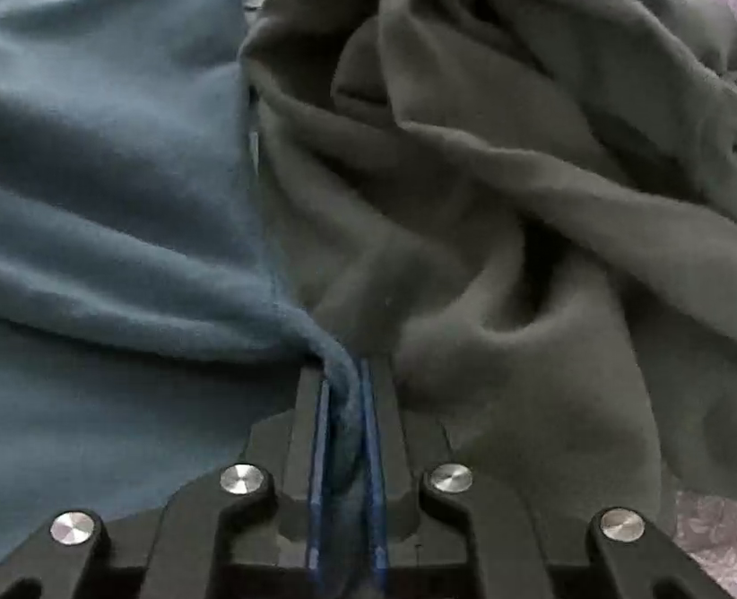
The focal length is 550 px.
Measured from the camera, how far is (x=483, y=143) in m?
0.111

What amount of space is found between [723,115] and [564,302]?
0.195 feet

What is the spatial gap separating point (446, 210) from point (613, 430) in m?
0.060

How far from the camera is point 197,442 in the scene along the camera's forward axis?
11.6 cm

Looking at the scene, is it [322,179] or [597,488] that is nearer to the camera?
[597,488]

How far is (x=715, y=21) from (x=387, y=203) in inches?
4.01

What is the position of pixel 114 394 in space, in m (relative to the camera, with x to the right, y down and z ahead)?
(-0.059, 0.023, 0.118)

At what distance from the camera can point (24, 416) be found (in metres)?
0.109

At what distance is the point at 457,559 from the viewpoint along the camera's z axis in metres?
0.071

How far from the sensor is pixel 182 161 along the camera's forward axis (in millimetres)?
134

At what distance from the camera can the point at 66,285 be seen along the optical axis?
120 mm

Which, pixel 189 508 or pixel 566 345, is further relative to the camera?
pixel 566 345

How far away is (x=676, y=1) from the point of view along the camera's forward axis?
10.4 cm

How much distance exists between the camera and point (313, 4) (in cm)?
13.0

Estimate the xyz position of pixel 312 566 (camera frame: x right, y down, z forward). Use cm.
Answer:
(-0.7, 3.7, 6.9)

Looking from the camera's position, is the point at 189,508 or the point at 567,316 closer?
the point at 189,508

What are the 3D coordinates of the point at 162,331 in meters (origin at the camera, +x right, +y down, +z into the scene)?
(-0.046, 0.008, 0.118)

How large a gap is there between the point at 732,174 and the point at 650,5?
1.83 inches

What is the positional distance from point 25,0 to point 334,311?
15.4cm

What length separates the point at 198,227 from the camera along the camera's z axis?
13.1 cm

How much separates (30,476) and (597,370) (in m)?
0.122

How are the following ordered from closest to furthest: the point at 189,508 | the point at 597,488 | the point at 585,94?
the point at 189,508 → the point at 597,488 → the point at 585,94

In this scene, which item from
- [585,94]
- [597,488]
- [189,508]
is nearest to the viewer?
[189,508]
